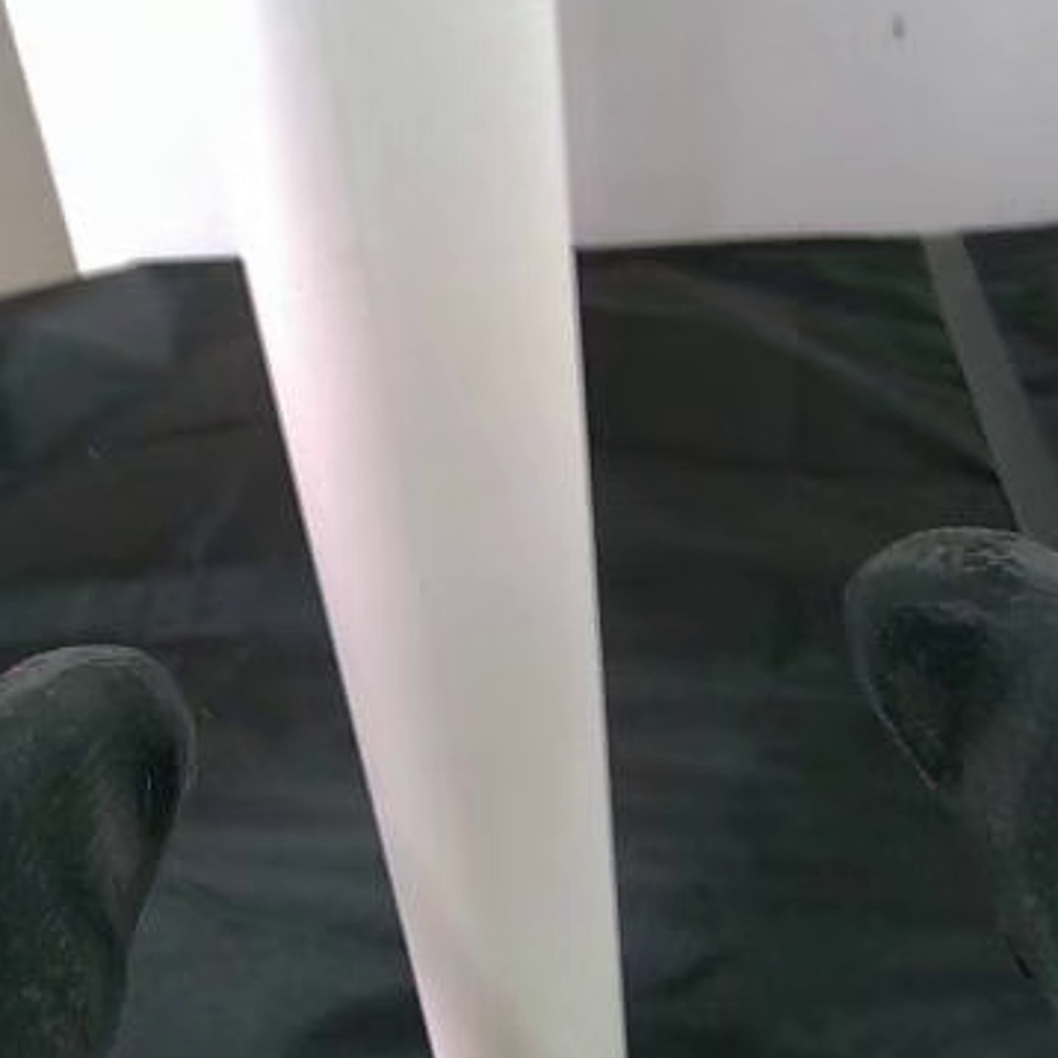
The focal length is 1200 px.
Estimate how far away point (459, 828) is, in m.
0.147
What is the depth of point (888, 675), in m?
0.095
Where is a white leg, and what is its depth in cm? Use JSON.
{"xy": [403, 116], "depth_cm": 11.0}
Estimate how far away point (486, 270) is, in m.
0.119
